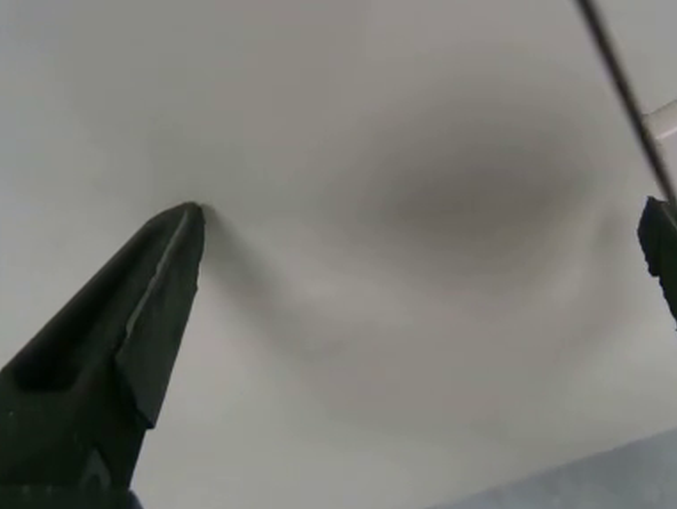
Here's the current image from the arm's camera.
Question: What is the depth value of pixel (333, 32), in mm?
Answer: Approx. 106 mm

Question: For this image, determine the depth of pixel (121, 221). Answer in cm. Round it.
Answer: Approx. 14 cm

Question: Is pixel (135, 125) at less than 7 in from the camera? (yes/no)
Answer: Yes

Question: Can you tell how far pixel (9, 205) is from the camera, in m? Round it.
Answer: Approx. 0.13 m

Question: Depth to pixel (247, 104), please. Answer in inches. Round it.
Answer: Approx. 5 in

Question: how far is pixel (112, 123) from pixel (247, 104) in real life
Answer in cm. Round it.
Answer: Approx. 3 cm

